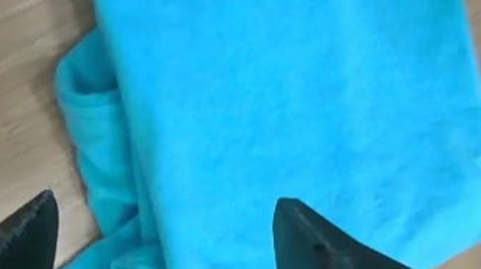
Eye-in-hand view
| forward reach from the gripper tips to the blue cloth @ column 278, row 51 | 0.090 metres |
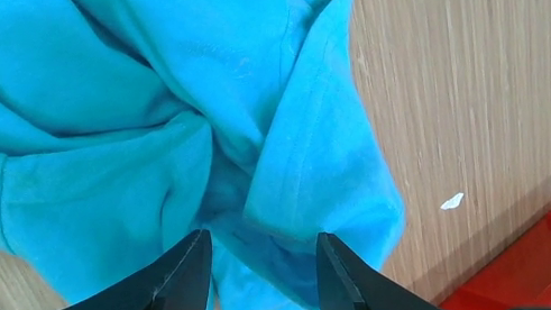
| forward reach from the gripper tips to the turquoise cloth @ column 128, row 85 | 0.060 metres |
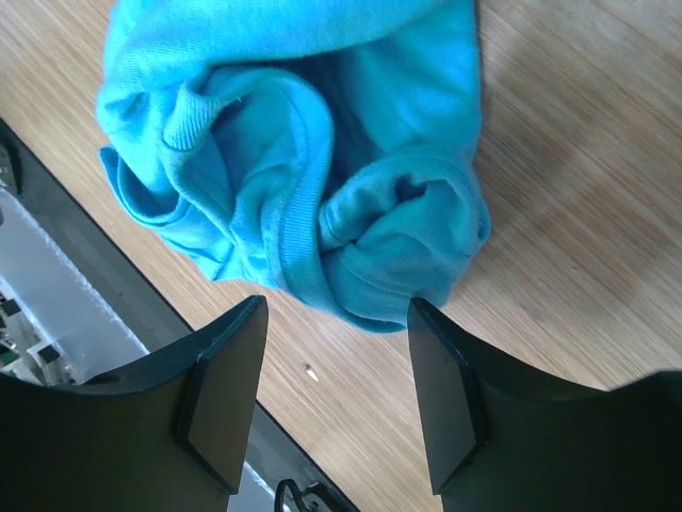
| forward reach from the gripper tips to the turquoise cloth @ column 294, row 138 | 0.042 metres |
